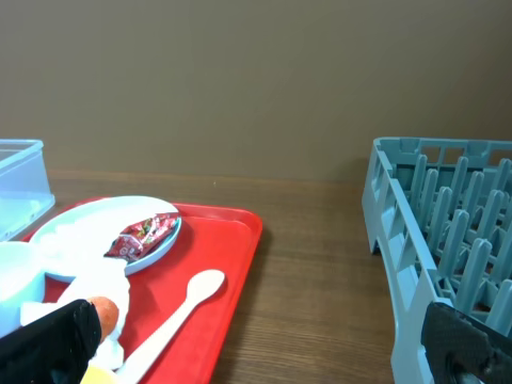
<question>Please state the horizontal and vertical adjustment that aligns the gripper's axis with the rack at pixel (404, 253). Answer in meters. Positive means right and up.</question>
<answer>+0.124, -0.099</answer>
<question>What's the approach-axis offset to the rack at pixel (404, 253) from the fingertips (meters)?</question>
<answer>0.175</answer>
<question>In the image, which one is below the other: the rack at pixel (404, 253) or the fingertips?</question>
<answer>the fingertips</answer>
